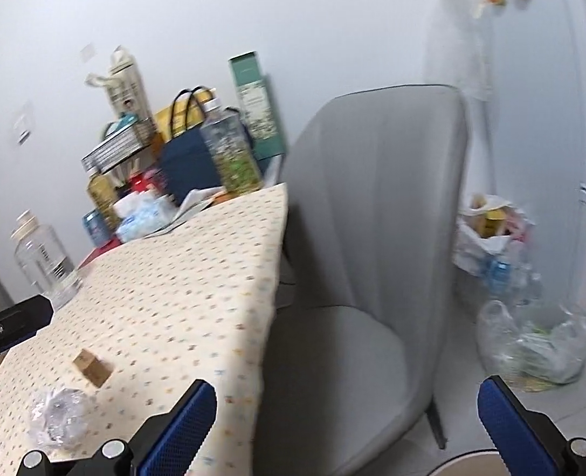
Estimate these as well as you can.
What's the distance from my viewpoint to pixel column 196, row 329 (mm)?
approximately 343 mm
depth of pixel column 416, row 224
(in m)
approximately 0.418 m
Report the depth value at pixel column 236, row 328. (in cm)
approximately 32.9 cm
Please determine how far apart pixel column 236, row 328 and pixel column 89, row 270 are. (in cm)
approximately 61.1 cm
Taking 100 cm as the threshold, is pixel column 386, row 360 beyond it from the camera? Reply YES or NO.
NO
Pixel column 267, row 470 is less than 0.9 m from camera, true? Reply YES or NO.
YES
